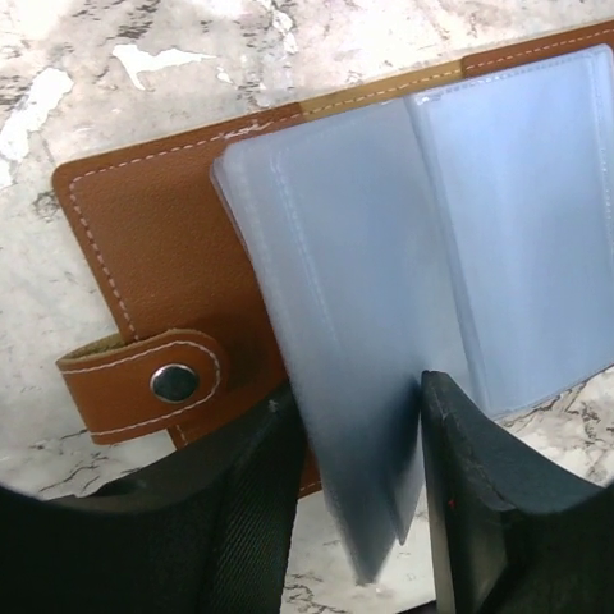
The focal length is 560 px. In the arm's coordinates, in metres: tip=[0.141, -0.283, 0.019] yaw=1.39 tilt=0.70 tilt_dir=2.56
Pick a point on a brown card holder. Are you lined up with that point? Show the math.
Brown card holder: pixel (140, 198)
Going straight down, the gripper lands at: (364, 383)
Offset right in the image ≈ -0.052 m
Offset up in the image ≈ 0.049 m
Image right, in the arm's axes = (cos(yaw), sin(yaw)) = (cos(1.39), sin(1.39)) = (0.180, 0.984)
Image up, in the arm's axes = (-sin(yaw), cos(yaw)) = (-0.984, 0.180)
Move = offset right * image right + offset up * image up = -0.052 * (0.180, 0.984) + 0.049 * (-0.984, 0.180) = (-0.058, -0.042) m
Target = tip + move = (0.141, -0.283) + (-0.058, -0.042) = (0.083, -0.325) m
Distance to move = sqrt((-0.058)^2 + (-0.042)^2) = 0.072 m
Lined up (within 0.02 m)? 0.072 >= 0.02, so no
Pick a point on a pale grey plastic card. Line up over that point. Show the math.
Pale grey plastic card: pixel (429, 207)
Going straight down, the gripper lands at: (364, 383)
Offset right in the image ≈ 0.019 m
Offset up in the image ≈ 0.046 m
Image right, in the arm's axes = (cos(yaw), sin(yaw)) = (cos(1.39), sin(1.39)) = (0.180, 0.984)
Image up, in the arm's axes = (-sin(yaw), cos(yaw)) = (-0.984, 0.180)
Move = offset right * image right + offset up * image up = 0.019 * (0.180, 0.984) + 0.046 * (-0.984, 0.180) = (-0.042, 0.027) m
Target = tip + move = (0.141, -0.283) + (-0.042, 0.027) = (0.099, -0.256) m
Distance to move = sqrt((-0.042)^2 + 0.027^2) = 0.050 m
Lined up before moving (within 0.02 m)? 0.050 >= 0.02, so no
